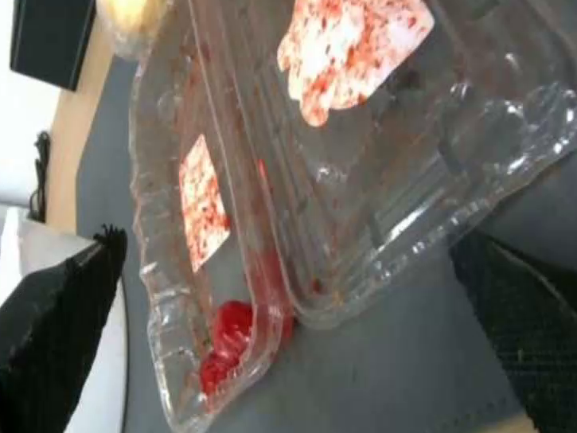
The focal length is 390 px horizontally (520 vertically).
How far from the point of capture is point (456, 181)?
0.134m

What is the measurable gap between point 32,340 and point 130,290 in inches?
11.57

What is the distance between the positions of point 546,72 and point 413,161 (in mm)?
41

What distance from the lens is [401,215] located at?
0.145 meters

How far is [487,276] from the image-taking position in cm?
10.7

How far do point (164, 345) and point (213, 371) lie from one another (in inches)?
1.58

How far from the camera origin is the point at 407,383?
5.42 inches

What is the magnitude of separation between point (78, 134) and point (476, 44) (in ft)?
2.003

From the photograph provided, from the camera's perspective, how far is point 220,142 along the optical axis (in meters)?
0.210

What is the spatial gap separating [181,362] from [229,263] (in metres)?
0.050

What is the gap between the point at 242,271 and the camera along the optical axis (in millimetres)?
202

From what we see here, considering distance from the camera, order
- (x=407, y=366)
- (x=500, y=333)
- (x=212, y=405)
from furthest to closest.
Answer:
(x=212, y=405)
(x=407, y=366)
(x=500, y=333)

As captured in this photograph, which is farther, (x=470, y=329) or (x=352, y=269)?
(x=352, y=269)

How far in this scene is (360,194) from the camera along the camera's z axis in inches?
6.14

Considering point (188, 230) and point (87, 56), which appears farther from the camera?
point (87, 56)

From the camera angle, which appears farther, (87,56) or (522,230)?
(87,56)

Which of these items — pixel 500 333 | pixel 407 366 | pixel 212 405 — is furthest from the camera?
pixel 212 405

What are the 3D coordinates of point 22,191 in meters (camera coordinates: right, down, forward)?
(-0.655, -0.047, 0.901)

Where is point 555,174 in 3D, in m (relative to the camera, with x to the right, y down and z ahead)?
(0.073, -0.008, 0.112)

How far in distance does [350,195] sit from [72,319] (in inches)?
4.23

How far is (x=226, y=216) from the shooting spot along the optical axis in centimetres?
21.1

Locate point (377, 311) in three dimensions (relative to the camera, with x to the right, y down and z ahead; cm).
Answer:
(3.4, 2.7, 15.0)

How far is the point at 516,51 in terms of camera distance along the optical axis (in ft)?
0.403
